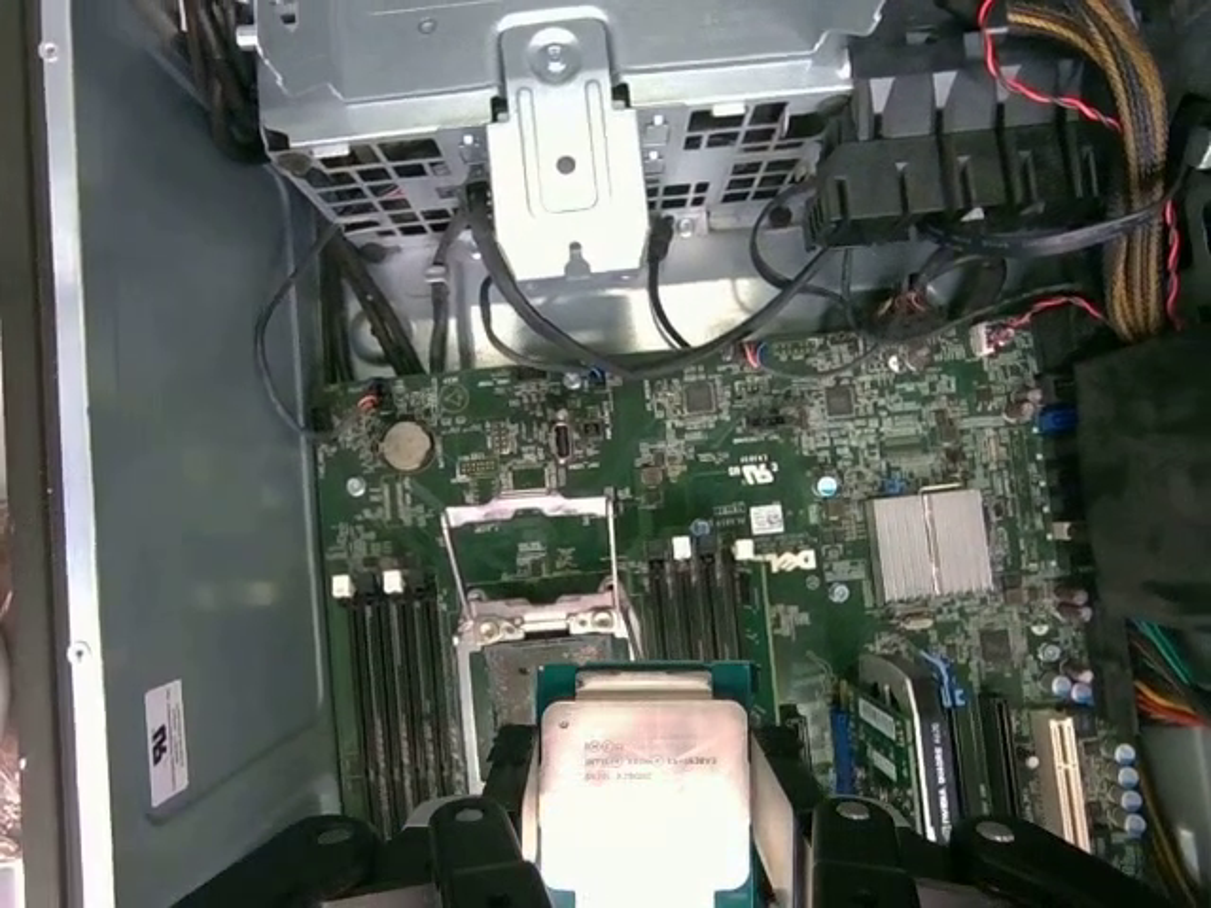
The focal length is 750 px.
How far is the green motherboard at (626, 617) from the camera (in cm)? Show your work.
Actual span ≈ 30.2 cm
Edge pixels: (330, 629), (1067, 601)
Span in pixels = √((1067 − 330)² + (629 − 601)²) = 738 px
Depth = focal length × actual span / span in pixels = 750 × 30.2 / 738 = 30.7 cm
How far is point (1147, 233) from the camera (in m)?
0.241
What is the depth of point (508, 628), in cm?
30.3
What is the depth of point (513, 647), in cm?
30.3
